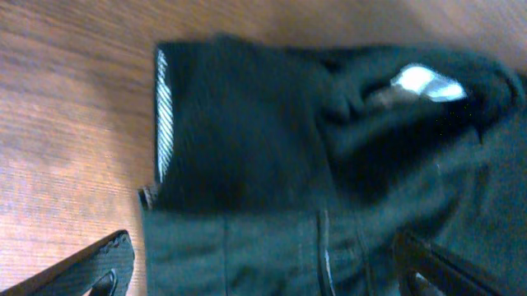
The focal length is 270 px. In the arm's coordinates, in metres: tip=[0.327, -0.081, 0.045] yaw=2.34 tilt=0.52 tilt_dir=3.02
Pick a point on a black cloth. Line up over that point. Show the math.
Black cloth: pixel (257, 229)
Spot straight below the gripper: (219, 195)
Error right in the image ≈ 0.023 m
Error up in the image ≈ -0.024 m
Image right, in the arm's axes = (cos(yaw), sin(yaw)) = (cos(2.34), sin(2.34)) = (-0.696, 0.718)
Image up, in the arm's axes = (-sin(yaw), cos(yaw)) = (-0.718, -0.696)
Move = error right · image right + error up · image up = 0.023 · (-0.696, 0.718) + (-0.024) · (-0.718, -0.696) = (0.001, 0.033) m
New position = tip + move = (0.327, -0.081) + (0.001, 0.033) = (0.328, -0.048) m
Distance to move = √(0.001² + 0.033²) = 0.033 m
Lined up to begin with (within 0.02 m)? 0.033 ≥ 0.02, so no
